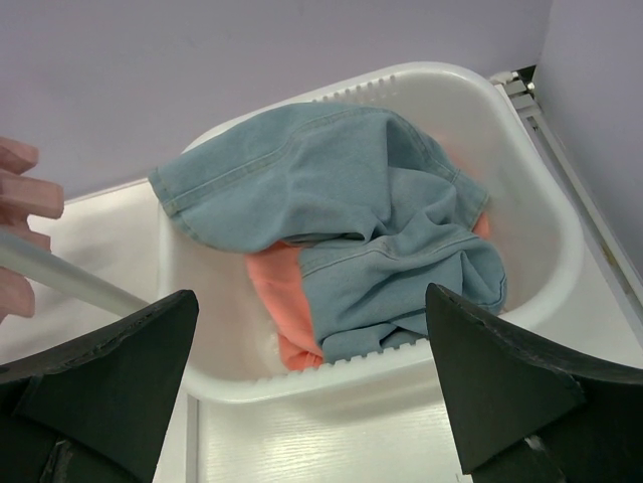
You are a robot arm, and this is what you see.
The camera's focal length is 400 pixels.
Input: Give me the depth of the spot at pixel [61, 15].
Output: 41.1 centimeters
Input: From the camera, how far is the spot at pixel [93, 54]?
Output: 45.0 centimeters
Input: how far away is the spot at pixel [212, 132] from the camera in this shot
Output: 42.0 centimeters
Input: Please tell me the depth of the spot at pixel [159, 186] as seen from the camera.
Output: 37.3 centimeters
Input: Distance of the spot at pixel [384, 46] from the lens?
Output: 49.5 centimeters
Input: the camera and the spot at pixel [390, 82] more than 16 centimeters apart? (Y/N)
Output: Y
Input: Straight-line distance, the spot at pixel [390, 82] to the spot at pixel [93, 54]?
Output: 33.9 centimeters
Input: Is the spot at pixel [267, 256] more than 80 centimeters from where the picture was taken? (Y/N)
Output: N
